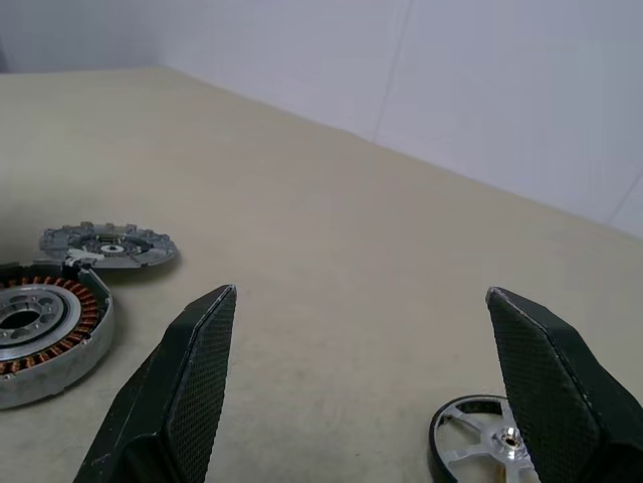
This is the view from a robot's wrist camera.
Say whether the spoked rotor located at (481, 443) sits closer to the lens than the spot at pixel (166, 347) does. Return a boolean. false
please estimate depth for the spot at pixel (203, 404) 7.7 cm
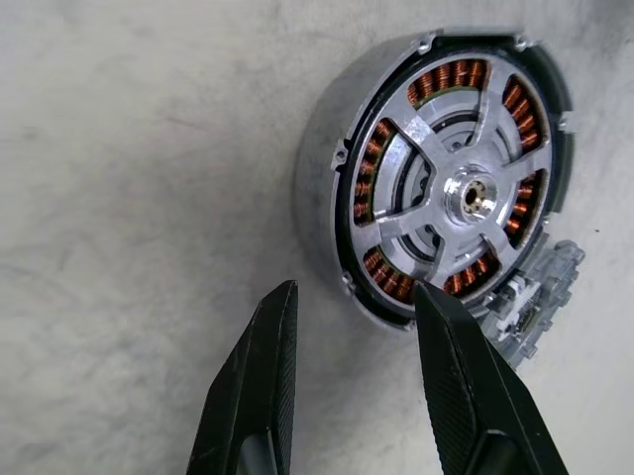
please estimate depth for the spot at pixel (205, 425) 6.2 cm
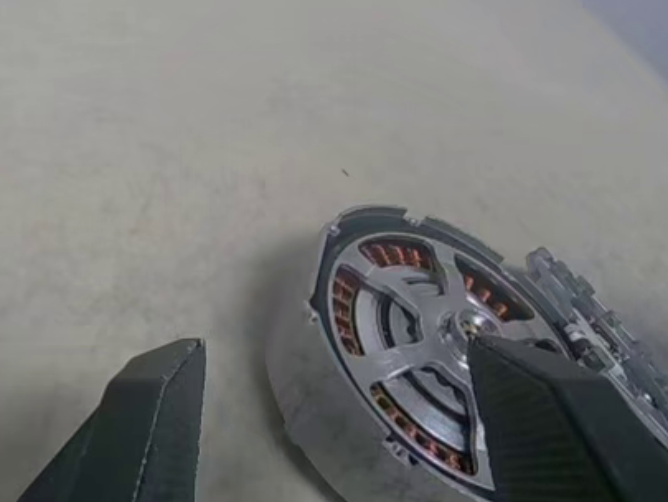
please estimate depth for the spoked rotor located at (424, 336) 14.9 cm
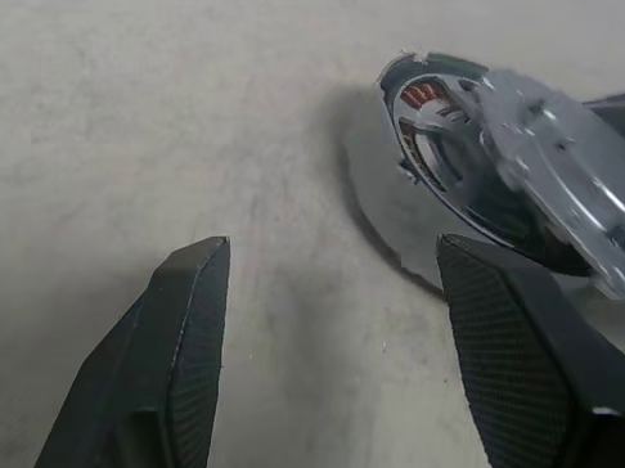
please estimate depth for the spot at pixel (109, 151) 13.2 cm
